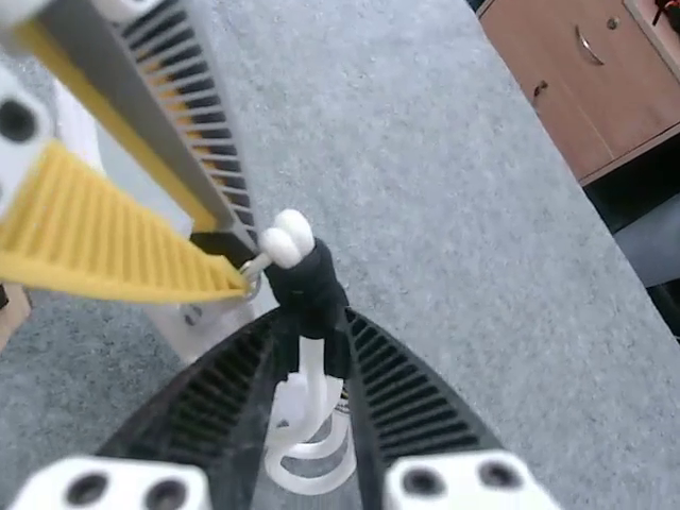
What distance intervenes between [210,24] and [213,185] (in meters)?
0.318

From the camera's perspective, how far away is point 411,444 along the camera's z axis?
0.290 ft

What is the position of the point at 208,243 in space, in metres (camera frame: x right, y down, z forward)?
(-0.036, -0.002, 0.138)

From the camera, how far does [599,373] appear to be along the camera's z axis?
410mm

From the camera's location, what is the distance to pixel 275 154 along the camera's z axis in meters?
0.367

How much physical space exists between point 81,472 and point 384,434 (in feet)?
0.167

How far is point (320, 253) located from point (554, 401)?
1.075ft

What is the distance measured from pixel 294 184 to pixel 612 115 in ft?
3.475

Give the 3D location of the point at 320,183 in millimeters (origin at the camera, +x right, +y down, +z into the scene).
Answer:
(-11, -52, 373)

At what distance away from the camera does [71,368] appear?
270mm

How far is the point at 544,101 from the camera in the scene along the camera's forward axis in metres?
1.236

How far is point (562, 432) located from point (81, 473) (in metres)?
0.388

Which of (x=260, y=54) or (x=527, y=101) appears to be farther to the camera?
(x=527, y=101)

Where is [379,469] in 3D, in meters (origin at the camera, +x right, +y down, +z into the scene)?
(0.008, 0.037, 0.083)

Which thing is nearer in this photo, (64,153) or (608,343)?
(64,153)

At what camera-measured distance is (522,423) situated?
0.365 metres

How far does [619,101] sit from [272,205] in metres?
1.073

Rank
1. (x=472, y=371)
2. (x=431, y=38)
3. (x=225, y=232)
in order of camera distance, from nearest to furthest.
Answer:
(x=225, y=232), (x=472, y=371), (x=431, y=38)

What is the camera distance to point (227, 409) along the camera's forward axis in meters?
0.093

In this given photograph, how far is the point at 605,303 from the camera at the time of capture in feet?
1.446

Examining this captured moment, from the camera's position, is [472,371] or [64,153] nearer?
[64,153]

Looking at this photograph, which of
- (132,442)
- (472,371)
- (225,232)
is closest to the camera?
(132,442)

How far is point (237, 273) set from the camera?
138 millimetres
